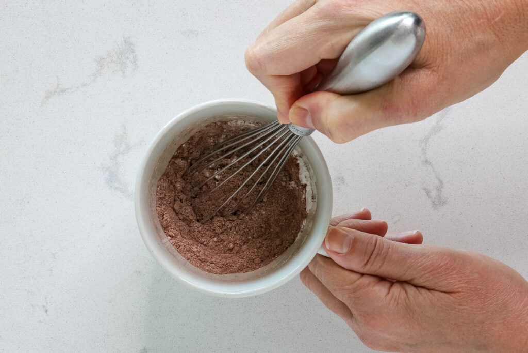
The camera's distance to the white ceramic mug comes out to 32.2cm.
To grasp the white ceramic mug, the gripper must open about 10.4cm.
